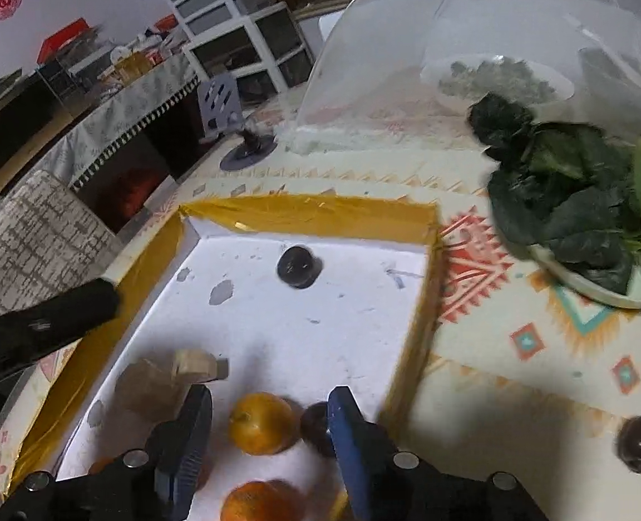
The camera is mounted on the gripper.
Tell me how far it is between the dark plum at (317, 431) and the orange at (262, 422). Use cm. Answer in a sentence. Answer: I'd say 2.7 cm.
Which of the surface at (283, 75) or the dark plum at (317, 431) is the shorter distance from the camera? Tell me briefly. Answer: Going with the dark plum at (317, 431).
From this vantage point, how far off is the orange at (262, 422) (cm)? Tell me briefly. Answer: Depth: 14.7 cm.
